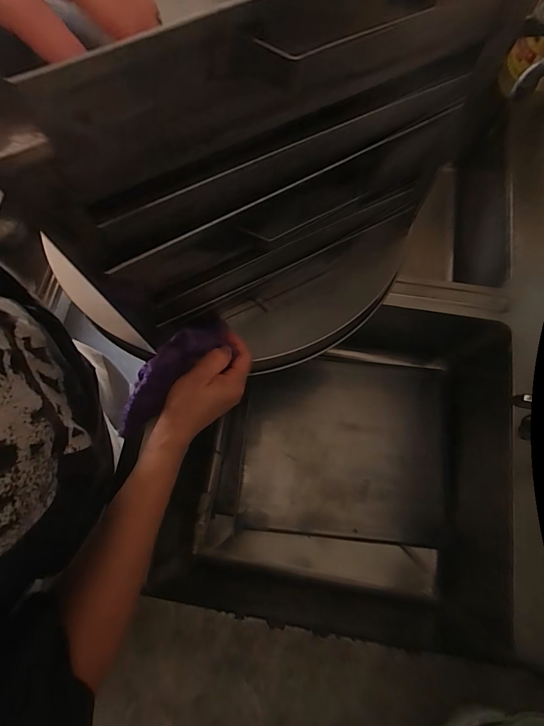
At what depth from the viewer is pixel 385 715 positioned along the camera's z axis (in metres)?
0.376

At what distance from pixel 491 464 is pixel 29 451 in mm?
574

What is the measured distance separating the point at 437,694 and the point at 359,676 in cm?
7.6

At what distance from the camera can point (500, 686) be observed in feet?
1.202

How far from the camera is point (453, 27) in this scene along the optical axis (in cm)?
23.9

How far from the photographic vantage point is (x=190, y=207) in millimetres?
265

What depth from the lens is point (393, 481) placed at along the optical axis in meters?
0.614

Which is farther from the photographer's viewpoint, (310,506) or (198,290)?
(310,506)

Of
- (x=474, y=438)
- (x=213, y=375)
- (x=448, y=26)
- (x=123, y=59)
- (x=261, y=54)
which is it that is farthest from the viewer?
(x=474, y=438)

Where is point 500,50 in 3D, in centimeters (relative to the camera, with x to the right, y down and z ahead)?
(16.7, -22.8, 27.4)

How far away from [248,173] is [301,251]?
144mm

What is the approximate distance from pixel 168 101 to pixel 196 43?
3.0cm

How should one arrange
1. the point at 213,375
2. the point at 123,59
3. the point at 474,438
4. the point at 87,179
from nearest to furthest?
the point at 123,59
the point at 87,179
the point at 213,375
the point at 474,438

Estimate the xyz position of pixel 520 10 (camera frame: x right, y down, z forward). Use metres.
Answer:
(0.166, -0.235, 0.250)

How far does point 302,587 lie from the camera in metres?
0.561

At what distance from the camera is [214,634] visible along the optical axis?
0.397 metres

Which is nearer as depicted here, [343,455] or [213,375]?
[213,375]

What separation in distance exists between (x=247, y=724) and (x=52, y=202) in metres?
0.496

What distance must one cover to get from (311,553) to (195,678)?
0.263m

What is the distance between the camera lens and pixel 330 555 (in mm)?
609

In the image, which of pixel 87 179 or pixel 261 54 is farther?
pixel 87 179

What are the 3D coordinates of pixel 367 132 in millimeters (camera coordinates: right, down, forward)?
(73, -177, 289)

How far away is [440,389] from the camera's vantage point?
0.671m
